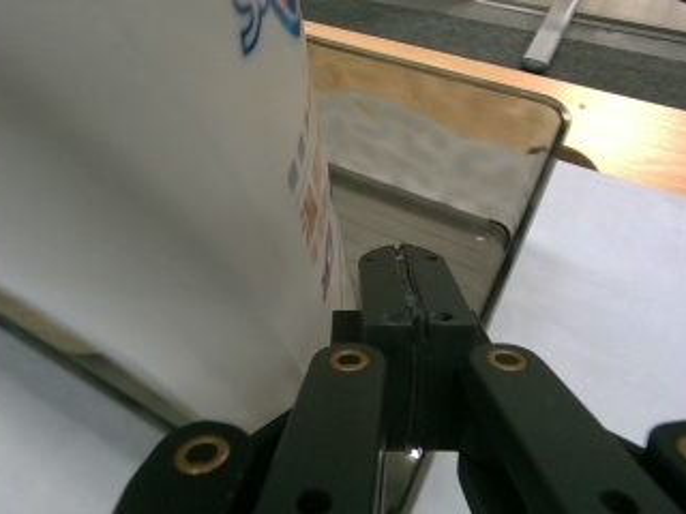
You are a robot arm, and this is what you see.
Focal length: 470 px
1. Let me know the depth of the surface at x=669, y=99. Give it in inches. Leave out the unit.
45.1
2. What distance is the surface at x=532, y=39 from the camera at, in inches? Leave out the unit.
52.2
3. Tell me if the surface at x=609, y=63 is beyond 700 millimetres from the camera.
Yes.
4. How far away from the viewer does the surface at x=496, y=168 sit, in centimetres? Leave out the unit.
19.9
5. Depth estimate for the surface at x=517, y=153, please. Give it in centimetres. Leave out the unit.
18.8
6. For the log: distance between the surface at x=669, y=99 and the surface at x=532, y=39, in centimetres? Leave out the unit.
40.4
